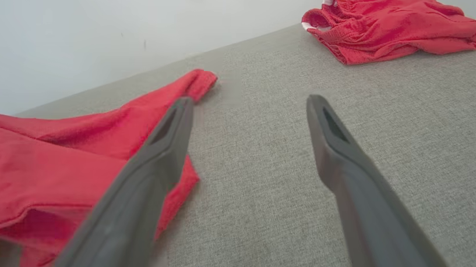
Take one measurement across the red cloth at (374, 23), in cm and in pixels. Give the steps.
Real size ≈ 17.3 cm
Edge pixels: (309, 31), (463, 14)
Apparent size = √((463 − 309)² + (31 − 14)²) = 155 px
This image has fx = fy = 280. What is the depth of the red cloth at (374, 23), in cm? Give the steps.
Depth = focal length × real size ÷ apparent size = 280 × 17.3 ÷ 155 = 31.3 cm
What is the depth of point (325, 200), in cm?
18.7
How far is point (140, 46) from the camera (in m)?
0.600
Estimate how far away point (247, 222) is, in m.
0.187
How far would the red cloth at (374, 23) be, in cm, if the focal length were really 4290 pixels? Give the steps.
Depth = focal length × real size ÷ apparent size = 4290 × 17.3 ÷ 155 = 478.8 cm
